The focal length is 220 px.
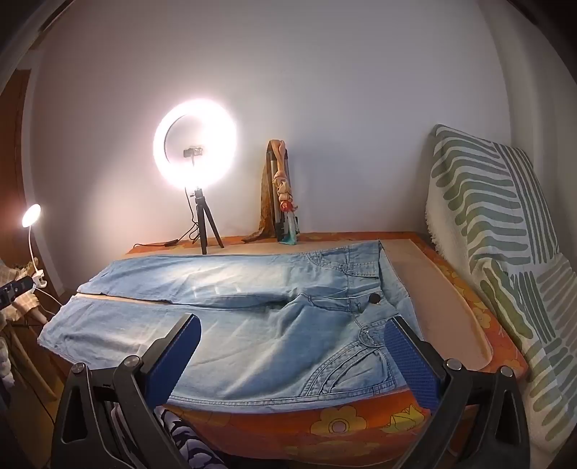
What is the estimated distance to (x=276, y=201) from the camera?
650 millimetres

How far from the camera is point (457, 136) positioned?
531 millimetres

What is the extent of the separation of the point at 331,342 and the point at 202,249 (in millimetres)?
504

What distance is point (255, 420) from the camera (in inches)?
8.27

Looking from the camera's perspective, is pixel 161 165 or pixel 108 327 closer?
pixel 108 327

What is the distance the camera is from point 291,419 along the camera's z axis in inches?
8.31

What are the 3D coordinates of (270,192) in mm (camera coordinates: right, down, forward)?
(-64, -168, 669)

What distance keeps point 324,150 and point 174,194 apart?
52.9 centimetres

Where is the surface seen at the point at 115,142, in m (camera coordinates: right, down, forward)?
(-0.651, -0.388, 0.566)

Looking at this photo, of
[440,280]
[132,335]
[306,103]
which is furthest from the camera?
[306,103]

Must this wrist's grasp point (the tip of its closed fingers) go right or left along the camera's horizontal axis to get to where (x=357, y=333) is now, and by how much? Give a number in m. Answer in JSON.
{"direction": "right", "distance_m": 0.101}

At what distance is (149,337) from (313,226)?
62.0 centimetres

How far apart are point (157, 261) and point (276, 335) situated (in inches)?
19.40

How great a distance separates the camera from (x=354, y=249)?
0.56m

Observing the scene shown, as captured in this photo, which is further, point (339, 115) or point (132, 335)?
point (339, 115)

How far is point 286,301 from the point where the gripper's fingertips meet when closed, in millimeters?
287

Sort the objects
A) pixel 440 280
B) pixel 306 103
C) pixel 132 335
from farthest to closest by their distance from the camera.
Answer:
1. pixel 306 103
2. pixel 440 280
3. pixel 132 335

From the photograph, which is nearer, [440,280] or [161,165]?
[440,280]

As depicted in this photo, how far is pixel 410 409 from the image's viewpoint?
0.645 ft

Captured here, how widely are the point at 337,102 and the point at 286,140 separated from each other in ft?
0.69

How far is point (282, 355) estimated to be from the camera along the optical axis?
0.29 m

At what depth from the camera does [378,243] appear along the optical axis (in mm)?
538

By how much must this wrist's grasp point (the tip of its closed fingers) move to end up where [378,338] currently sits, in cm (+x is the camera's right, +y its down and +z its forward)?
(12.7, 9.9, 16.2)

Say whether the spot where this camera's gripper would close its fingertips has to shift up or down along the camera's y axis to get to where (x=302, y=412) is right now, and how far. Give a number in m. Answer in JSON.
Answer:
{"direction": "down", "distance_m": 0.166}

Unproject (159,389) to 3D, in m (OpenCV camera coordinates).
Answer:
(-0.050, 0.054, 0.060)

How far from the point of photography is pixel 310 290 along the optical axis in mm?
406

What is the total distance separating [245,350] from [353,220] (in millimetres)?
604
